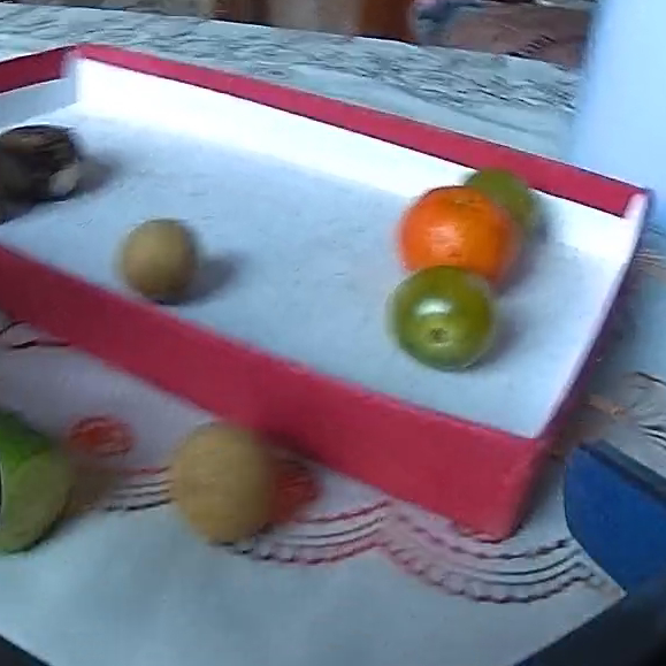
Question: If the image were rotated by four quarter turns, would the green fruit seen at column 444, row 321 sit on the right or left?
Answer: right

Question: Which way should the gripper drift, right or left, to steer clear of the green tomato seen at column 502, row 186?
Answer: left

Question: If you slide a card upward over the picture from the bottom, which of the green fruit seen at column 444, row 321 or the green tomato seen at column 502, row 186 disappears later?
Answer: the green tomato

